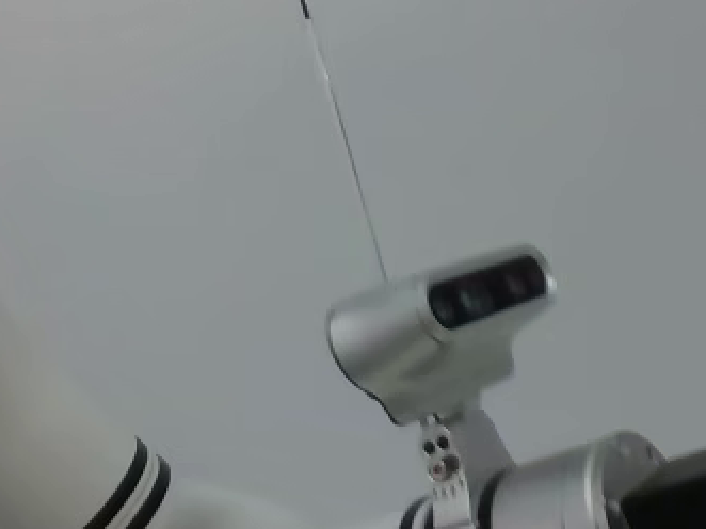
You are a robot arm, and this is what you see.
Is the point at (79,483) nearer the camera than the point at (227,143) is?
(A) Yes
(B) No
(A)

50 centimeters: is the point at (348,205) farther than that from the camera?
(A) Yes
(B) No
(A)

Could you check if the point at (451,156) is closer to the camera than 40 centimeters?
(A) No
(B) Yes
(A)

